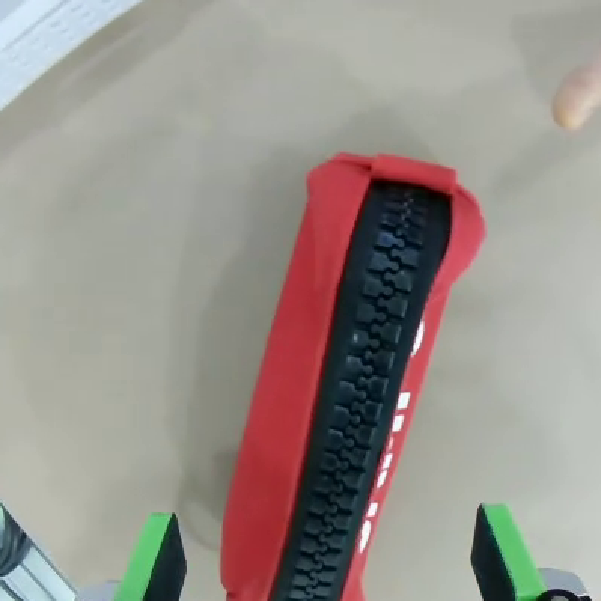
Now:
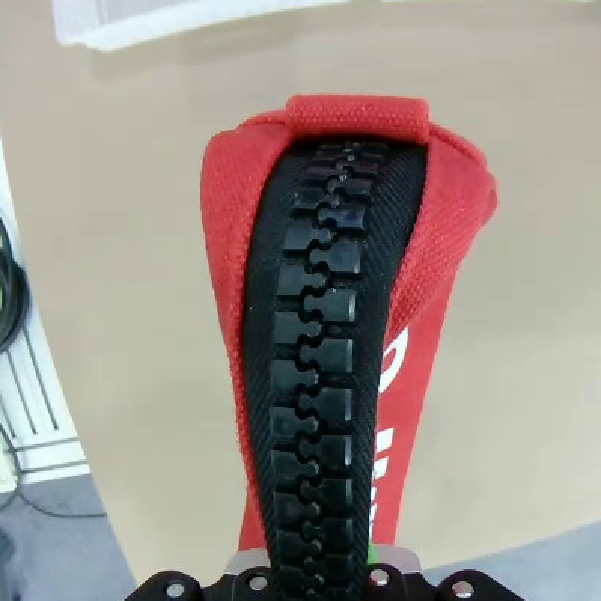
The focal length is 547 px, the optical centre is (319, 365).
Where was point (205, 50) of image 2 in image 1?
[71, 94]
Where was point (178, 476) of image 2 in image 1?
out of view
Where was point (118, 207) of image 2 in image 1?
[49, 359]
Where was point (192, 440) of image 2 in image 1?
out of view
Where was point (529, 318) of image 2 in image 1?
out of view
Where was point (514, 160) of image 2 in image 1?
[570, 69]
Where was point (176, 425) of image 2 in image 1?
out of view
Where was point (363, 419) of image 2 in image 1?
on the gripper
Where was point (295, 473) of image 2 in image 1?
on the gripper
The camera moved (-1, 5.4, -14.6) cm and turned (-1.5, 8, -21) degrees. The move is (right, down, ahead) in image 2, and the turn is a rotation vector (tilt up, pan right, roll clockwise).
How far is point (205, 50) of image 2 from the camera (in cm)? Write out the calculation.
In image 1: (71, 94)
Lens distortion: too large to triangulate
Estimated depth ≈ 35.5 cm
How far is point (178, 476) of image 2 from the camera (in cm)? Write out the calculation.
In image 1: out of view, so can't triangulate
Estimated depth ≈ 45.4 cm
